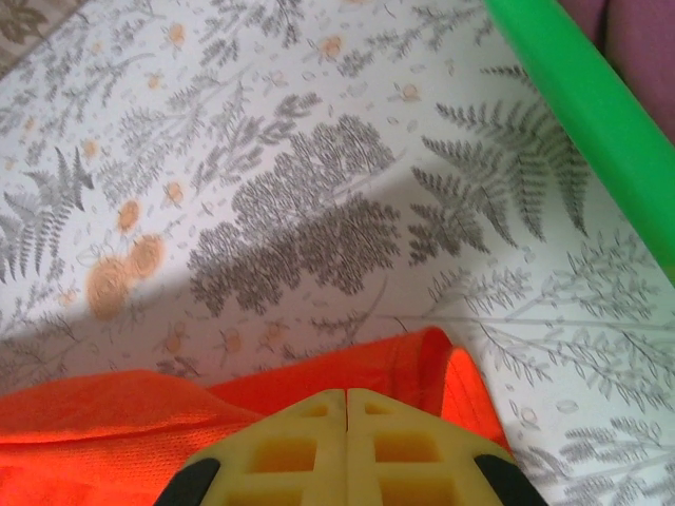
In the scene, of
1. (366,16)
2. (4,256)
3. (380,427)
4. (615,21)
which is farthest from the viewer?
(4,256)

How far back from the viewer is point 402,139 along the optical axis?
23.1 centimetres

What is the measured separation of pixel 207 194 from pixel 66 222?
0.143 metres

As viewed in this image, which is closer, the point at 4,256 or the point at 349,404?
the point at 349,404

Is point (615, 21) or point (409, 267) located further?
point (409, 267)

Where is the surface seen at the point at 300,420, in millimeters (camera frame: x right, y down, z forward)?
(-7, 31, 75)

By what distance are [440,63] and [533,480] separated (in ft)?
0.705

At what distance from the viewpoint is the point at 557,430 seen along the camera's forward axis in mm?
180

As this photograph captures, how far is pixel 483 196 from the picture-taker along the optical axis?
0.209m

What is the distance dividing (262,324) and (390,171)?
117 mm

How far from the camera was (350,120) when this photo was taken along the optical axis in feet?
0.808

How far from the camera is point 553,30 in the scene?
0.115 metres

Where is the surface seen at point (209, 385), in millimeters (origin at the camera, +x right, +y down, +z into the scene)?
(-81, 82, 253)

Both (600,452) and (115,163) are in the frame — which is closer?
(600,452)

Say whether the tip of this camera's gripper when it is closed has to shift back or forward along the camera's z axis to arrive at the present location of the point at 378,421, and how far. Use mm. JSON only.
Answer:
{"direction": "back", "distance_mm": 19}

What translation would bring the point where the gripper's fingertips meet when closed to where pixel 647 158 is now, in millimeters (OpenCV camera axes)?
(77, -60, 10)

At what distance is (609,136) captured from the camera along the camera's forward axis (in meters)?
0.108

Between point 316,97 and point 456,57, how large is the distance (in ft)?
0.282

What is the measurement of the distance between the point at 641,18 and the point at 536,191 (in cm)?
8.2

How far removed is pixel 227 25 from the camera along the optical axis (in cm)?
30.0

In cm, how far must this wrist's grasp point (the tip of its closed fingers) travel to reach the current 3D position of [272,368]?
15.3

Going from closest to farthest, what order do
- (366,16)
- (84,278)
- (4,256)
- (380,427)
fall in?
(380,427), (366,16), (84,278), (4,256)

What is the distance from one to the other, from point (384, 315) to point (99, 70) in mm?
327

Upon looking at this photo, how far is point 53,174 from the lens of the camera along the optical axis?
350 millimetres

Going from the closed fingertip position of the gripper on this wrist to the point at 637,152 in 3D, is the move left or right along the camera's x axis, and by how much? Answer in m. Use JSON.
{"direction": "right", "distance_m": 0.075}

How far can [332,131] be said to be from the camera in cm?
25.0

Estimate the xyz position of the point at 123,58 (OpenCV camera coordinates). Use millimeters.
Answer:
(-181, -162, 340)
